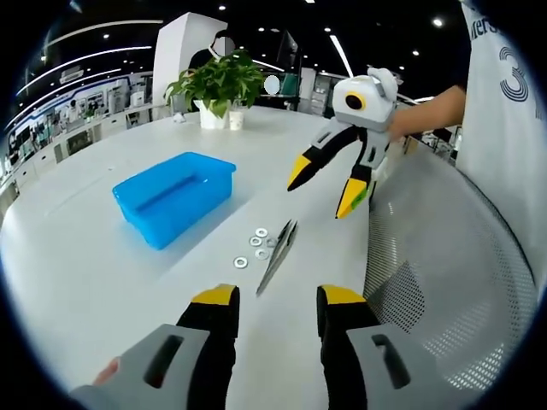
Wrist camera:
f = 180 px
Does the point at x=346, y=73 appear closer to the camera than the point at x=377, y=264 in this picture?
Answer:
No
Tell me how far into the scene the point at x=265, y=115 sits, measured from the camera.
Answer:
112.1 centimetres
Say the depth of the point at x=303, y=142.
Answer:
63.8 centimetres
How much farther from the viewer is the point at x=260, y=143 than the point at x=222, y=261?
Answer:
36.0 centimetres
